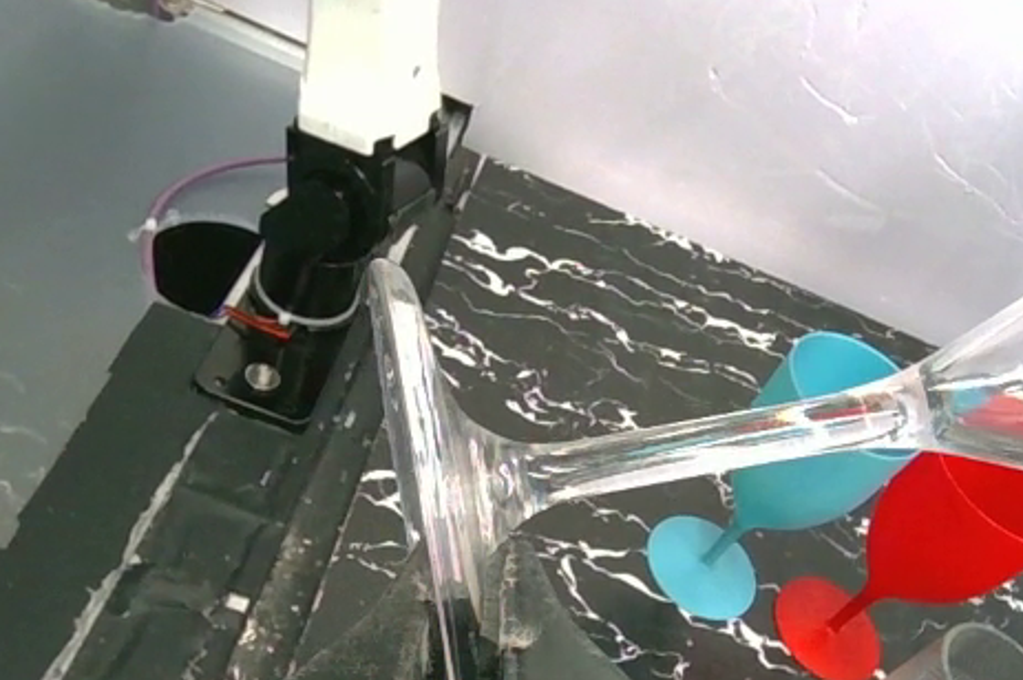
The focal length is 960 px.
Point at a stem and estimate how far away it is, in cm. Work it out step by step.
Pixel: (856, 418)
Edge pixels: (526, 484), (923, 407)
Size in the image = sqrt((923 - 526)**2 + (484 - 407)**2) = 404 px
Real size ~ 6.5 cm
Distance = focal length * real size / size in the image = 960 * 6.5 / 404 = 15.4 cm
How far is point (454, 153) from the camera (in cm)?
79.5
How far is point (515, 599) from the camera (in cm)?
11.4
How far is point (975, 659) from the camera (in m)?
0.484
